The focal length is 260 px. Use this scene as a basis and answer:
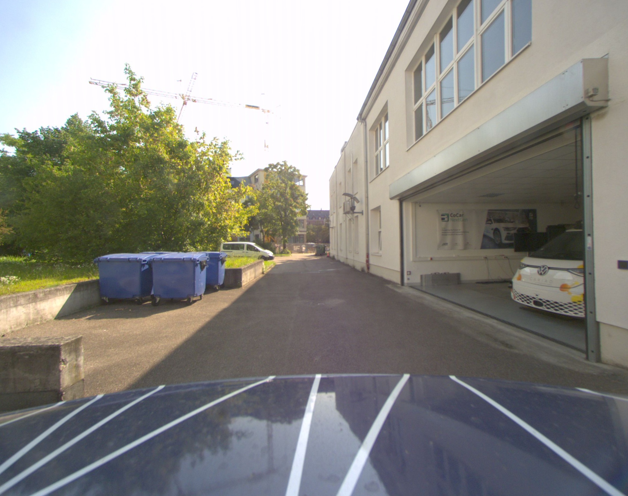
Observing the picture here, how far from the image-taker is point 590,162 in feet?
10.4

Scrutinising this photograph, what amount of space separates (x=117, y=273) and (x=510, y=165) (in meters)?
9.16

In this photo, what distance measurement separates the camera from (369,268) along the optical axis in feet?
45.9

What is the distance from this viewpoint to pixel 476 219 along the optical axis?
9.56 metres

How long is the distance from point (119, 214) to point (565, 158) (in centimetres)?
1291

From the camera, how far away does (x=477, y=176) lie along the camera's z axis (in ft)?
17.4

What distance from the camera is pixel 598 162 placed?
10.1ft

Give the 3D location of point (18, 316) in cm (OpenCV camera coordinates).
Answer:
(-547, 126, 498)

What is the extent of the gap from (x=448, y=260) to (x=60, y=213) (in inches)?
579

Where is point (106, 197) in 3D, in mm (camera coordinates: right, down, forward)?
(-8013, -1971, 10219)

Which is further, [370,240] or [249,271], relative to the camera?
[370,240]

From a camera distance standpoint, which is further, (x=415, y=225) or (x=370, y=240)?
(x=370, y=240)

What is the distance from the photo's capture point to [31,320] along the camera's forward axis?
523 centimetres

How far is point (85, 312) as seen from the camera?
21.3ft

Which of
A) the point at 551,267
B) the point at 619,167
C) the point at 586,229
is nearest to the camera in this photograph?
the point at 619,167

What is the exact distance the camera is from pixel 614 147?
115 inches

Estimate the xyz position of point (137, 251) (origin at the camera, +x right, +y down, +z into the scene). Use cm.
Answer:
(-679, 12, 1021)

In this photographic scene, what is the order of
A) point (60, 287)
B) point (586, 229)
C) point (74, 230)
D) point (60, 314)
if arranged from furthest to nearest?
point (74, 230), point (60, 287), point (60, 314), point (586, 229)

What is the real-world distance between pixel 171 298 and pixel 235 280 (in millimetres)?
2885

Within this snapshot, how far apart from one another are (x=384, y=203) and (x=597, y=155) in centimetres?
799

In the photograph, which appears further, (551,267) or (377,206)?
(377,206)

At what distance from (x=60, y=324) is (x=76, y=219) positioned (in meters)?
5.13

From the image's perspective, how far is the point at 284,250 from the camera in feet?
136
